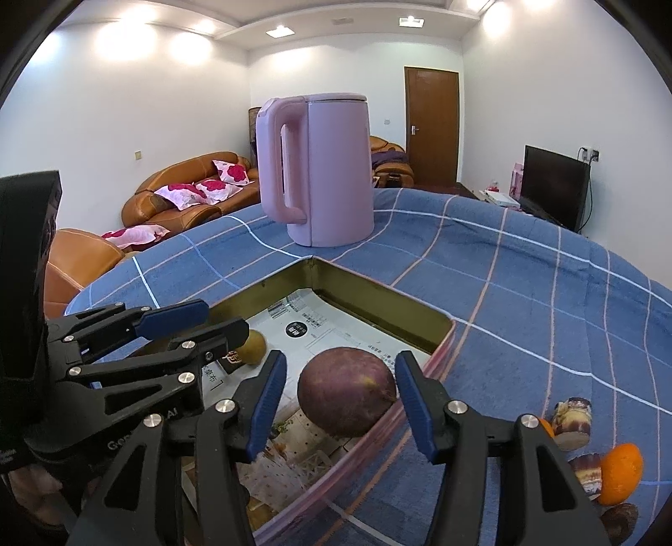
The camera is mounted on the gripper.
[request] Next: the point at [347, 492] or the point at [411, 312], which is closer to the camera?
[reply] The point at [347, 492].
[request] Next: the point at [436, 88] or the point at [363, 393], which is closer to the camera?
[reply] The point at [363, 393].
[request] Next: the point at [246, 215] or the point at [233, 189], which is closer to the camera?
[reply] The point at [246, 215].
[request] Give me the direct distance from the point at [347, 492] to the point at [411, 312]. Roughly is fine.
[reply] About 5 in.
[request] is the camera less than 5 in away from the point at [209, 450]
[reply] Yes.
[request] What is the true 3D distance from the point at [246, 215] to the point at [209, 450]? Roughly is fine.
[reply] About 16 in.
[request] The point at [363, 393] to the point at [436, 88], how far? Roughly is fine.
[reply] About 178 in.
